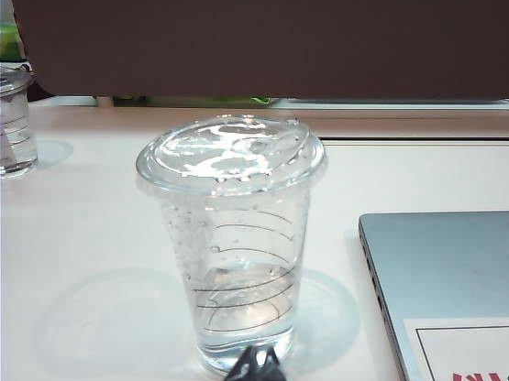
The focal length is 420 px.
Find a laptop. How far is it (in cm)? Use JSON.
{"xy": [481, 290], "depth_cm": 30.0}
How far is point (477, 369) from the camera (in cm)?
24.4
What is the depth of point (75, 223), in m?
0.404
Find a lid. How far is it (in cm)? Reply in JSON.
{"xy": [221, 156], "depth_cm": 19.5}
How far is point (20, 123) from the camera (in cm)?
46.8
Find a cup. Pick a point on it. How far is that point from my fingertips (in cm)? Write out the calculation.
Where the fingertips would meet: pixel (260, 362), depth ≈ 9.5 cm
Cup: pixel (16, 148), depth ≈ 47.4 cm
Ahead = object depth - fingertip depth = 47.4 - 9.5 = 37.9 cm
Right of the fingertips ≈ -31.3 cm
Down from the fingertips ≈ -9.2 cm
Total distance = sqrt(ahead^2 + right^2 + down^2) = sqrt(37.9^2 + (-31.3)^2 + (-9.2)^2) = 50.0 cm
